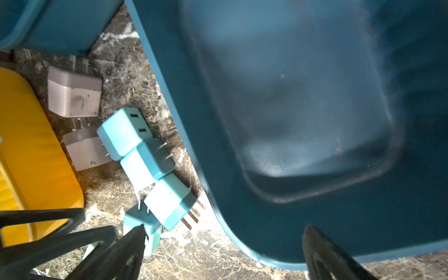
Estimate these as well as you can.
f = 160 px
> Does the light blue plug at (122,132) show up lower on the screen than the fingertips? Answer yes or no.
No.
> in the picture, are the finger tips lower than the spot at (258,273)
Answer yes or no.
No.
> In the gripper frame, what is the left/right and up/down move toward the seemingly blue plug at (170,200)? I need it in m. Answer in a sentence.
The sideways and vertical offset from the gripper's axis to the seemingly blue plug at (170,200) is 0.06 m to the left and 0.04 m down.
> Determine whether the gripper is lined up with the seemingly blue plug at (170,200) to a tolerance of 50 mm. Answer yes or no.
No.
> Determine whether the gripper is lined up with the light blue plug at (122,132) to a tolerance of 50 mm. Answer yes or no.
No.
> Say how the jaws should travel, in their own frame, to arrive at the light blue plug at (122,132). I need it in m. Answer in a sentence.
In the gripper's own frame, the offset from the fingertips to the light blue plug at (122,132) is 0.11 m to the left, 0.02 m up and 0.09 m forward.
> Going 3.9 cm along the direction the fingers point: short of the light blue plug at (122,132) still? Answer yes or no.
Yes.
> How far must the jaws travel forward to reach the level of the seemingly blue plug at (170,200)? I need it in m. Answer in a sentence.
To be level with the seemingly blue plug at (170,200), the gripper must still advance 0.06 m.
